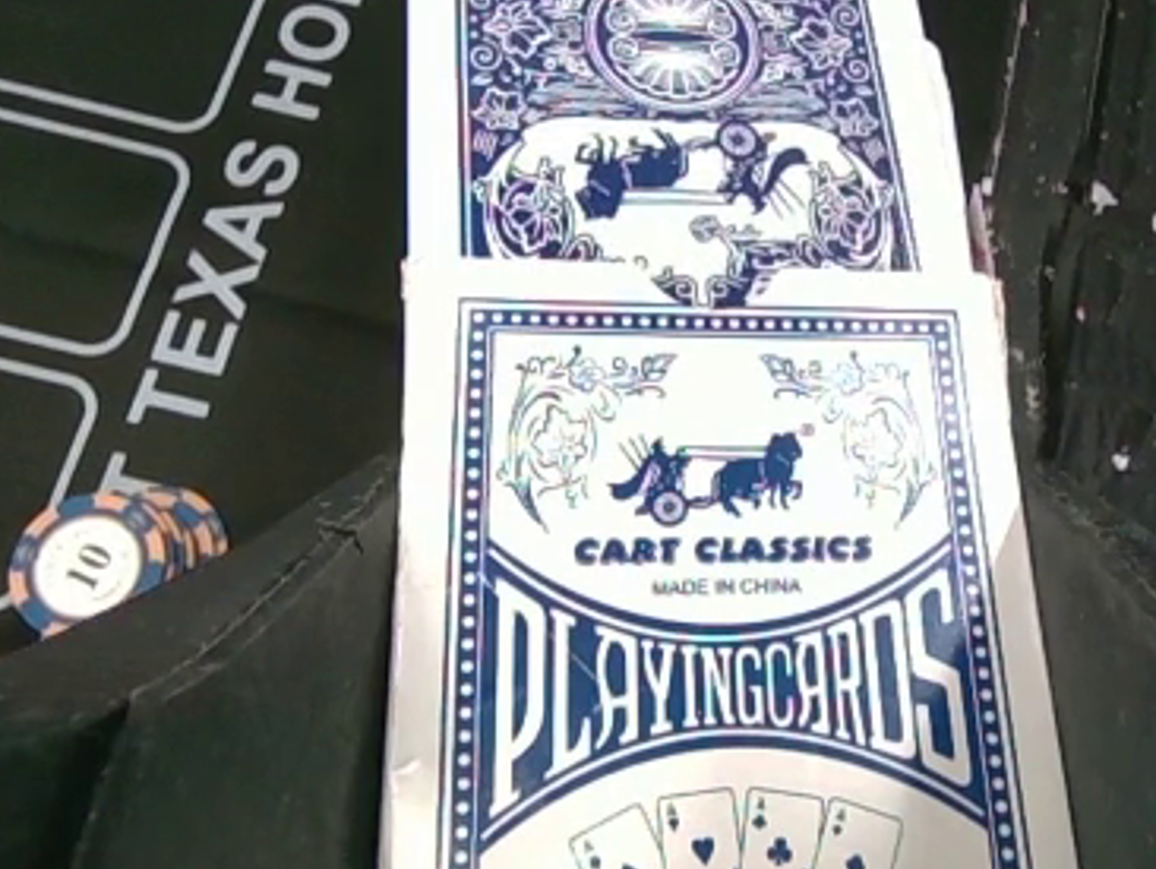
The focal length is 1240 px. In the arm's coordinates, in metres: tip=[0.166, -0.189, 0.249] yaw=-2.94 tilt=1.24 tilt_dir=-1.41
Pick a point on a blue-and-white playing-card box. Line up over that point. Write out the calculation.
Blue-and-white playing-card box: at (724, 791)
Spot straight below the gripper: (725, 480)
Error right in the image ≈ -0.002 m
Error up in the image ≈ -0.035 m
Image right, in the arm's axes = (cos(yaw), sin(yaw)) = (cos(-2.94), sin(-2.94)) = (-0.980, -0.200)
Image up, in the arm's axes = (-sin(yaw), cos(yaw)) = (0.200, -0.980)
Move = error right * image right + error up * image up = -0.002 * (-0.980, -0.200) + (-0.035) * (0.200, -0.980) = (-0.005, 0.035) m
Target = tip + move = (0.166, -0.189) + (-0.005, 0.035) = (0.161, -0.154) m
Distance to move = sqrt((-0.005)^2 + 0.035^2) = 0.035 m
Lined up before moving (within 0.02 m)? 0.035 >= 0.02, so no
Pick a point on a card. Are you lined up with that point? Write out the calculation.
Card: at (781, 823)
Spot straight below the gripper: (725, 480)
Error right in the image ≈ 0.003 m
Error up in the image ≈ -0.038 m
Image right, in the arm's axes = (cos(yaw), sin(yaw)) = (cos(-2.94), sin(-2.94)) = (-0.980, -0.200)
Image up, in the arm's axes = (-sin(yaw), cos(yaw)) = (0.200, -0.980)
Move = error right * image right + error up * image up = 0.003 * (-0.980, -0.200) + (-0.038) * (0.200, -0.980) = (-0.011, 0.037) m
Target = tip + move = (0.166, -0.189) + (-0.011, 0.037) = (0.155, -0.152) m
Distance to move = sqrt((-0.011)^2 + 0.037^2) = 0.039 m
Lined up (within 0.02 m)? 0.039 >= 0.02, so no
